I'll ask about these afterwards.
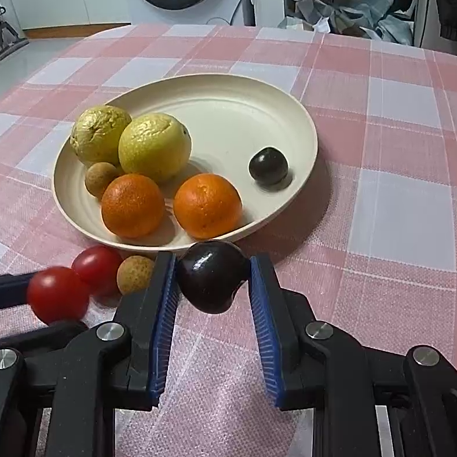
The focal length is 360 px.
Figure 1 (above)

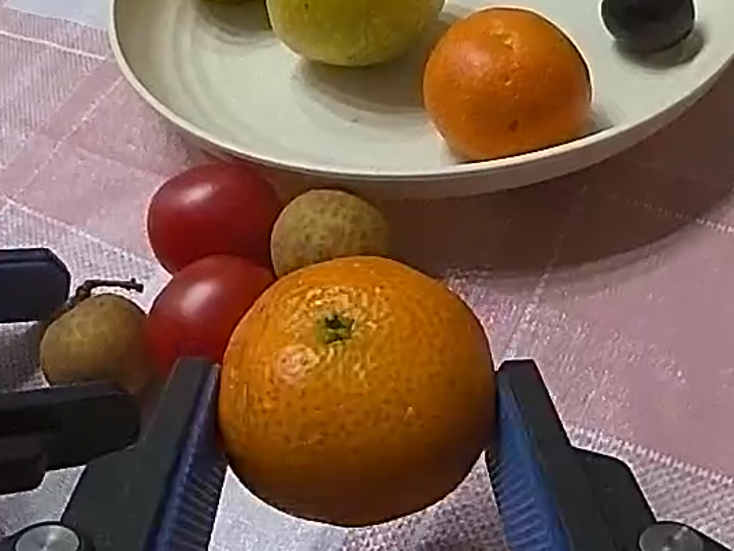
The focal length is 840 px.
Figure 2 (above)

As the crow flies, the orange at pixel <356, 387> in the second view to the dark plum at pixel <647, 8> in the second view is 0.154 m.
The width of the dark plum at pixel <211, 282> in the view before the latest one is 0.022 m.
